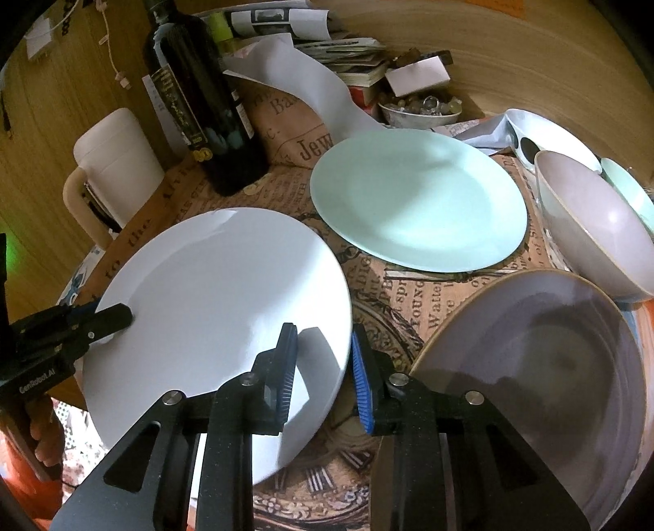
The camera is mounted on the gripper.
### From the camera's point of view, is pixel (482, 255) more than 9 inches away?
nope

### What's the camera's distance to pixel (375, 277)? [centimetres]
about 15.4 centimetres

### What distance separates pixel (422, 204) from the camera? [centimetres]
about 18.5 centimetres

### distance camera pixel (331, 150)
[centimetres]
about 21.9 centimetres

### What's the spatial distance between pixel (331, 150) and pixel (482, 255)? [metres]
about 0.161 metres

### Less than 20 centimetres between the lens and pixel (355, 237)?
yep

